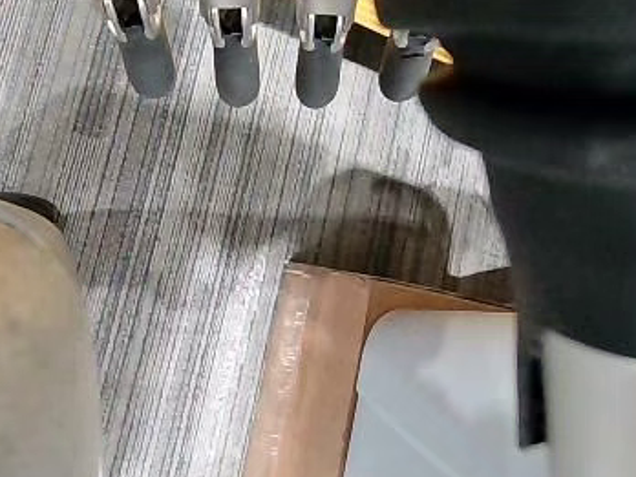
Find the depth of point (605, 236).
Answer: I'd say 5 cm.
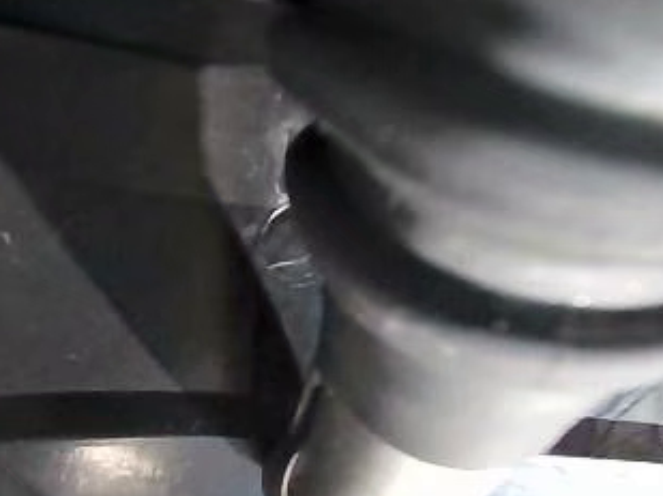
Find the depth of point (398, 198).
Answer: I'd say 6 cm.
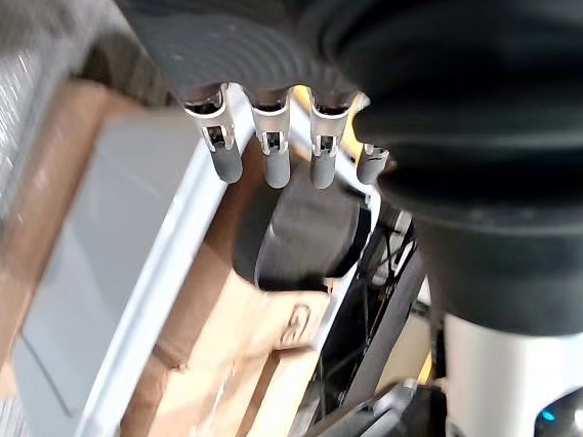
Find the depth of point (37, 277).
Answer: I'd say 44 cm.
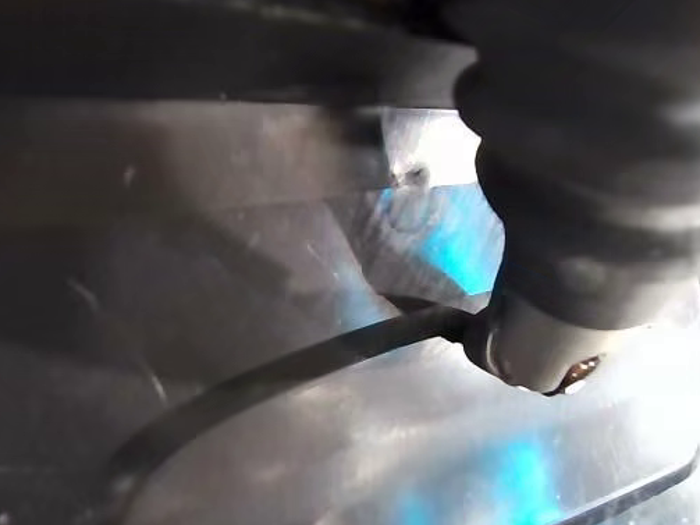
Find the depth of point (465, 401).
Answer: I'd say 13 cm.
